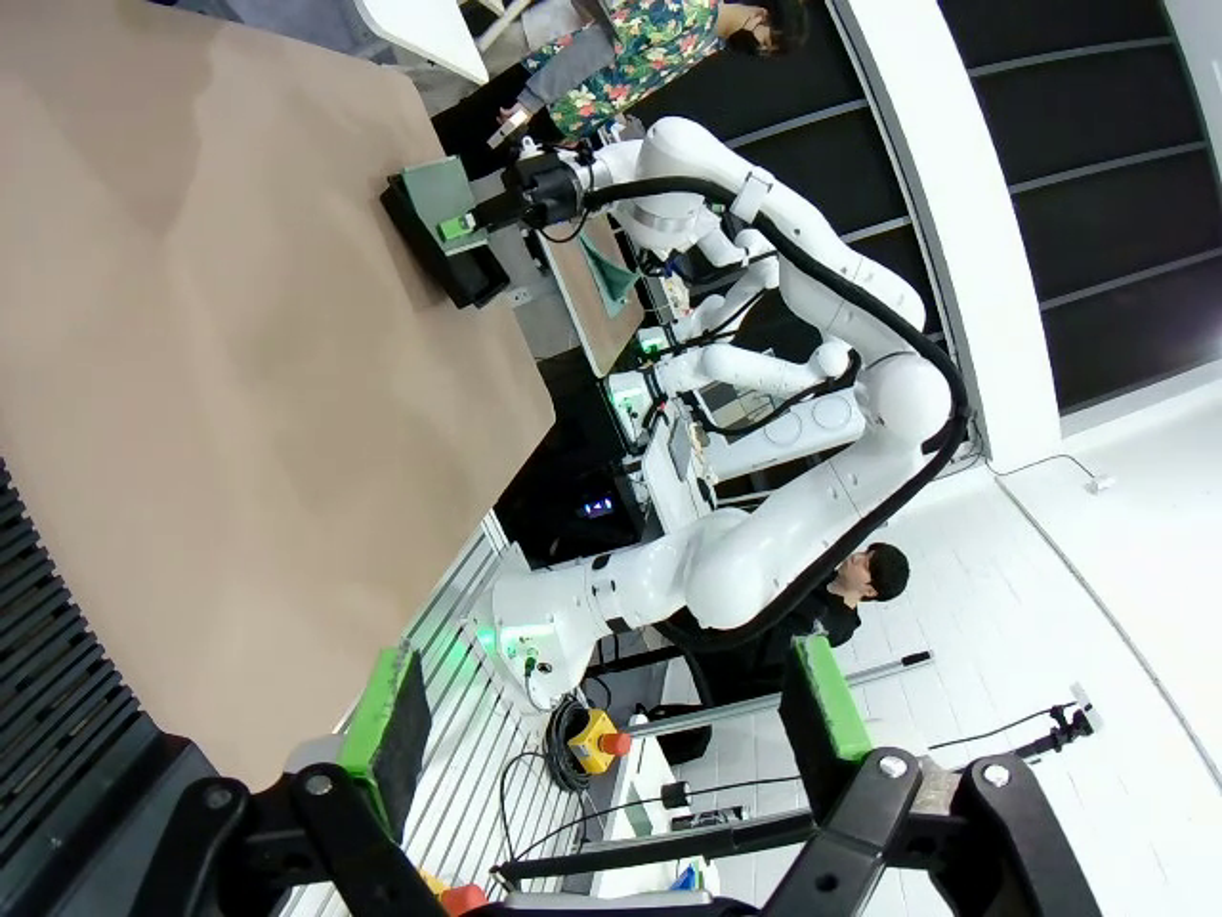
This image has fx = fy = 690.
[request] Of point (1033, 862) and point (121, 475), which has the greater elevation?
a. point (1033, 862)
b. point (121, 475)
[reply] a.
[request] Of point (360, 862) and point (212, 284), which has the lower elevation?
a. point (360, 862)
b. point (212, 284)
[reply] b.
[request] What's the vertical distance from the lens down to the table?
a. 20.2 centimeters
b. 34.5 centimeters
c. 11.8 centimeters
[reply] b.
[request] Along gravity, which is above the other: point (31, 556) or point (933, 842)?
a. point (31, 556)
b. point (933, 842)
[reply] b.
